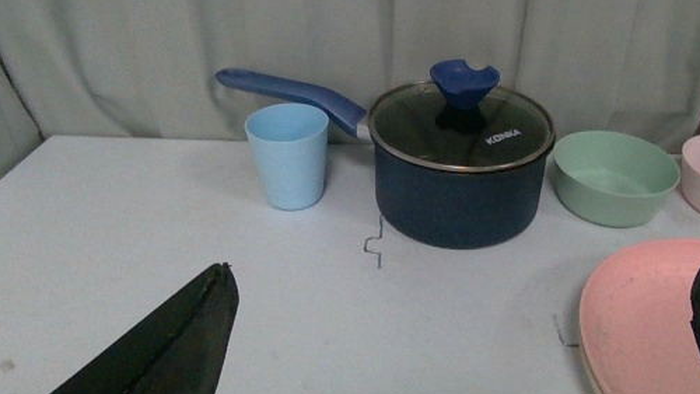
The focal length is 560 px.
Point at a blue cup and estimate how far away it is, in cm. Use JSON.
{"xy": [300, 188], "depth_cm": 52.7}
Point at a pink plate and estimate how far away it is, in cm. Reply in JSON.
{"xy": [636, 382], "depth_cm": 36.7}
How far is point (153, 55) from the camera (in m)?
0.562
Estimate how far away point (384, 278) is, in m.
0.465
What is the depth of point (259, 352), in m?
0.396
